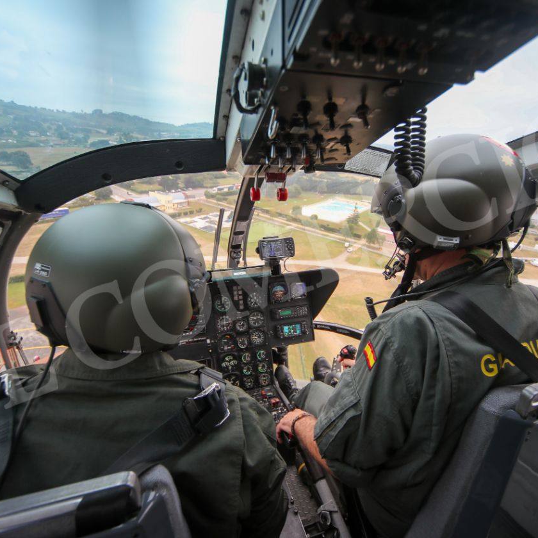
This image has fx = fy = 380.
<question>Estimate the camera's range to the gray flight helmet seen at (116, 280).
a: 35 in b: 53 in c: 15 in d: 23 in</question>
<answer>d</answer>
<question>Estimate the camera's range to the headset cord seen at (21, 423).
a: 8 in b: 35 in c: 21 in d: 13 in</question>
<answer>c</answer>
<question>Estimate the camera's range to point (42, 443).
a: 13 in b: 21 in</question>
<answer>b</answer>
